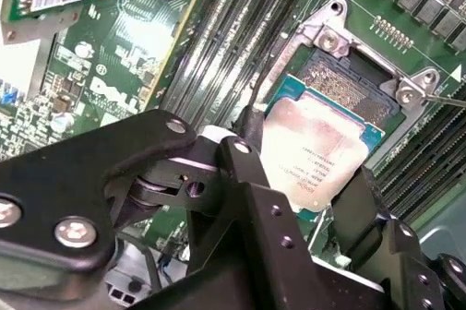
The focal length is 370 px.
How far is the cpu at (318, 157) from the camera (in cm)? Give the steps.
Actual size ~ 4.4 cm
Edge pixels: (263, 124), (350, 177)
Size in pixels = sqrt((350 - 263)**2 + (177 - 124)**2) = 102 px
Depth = focal length * actual size / size in pixels = 370 * 4.4 / 102 = 16.0 cm
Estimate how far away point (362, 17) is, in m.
0.165
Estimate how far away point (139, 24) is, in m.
0.173
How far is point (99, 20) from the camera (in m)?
0.173
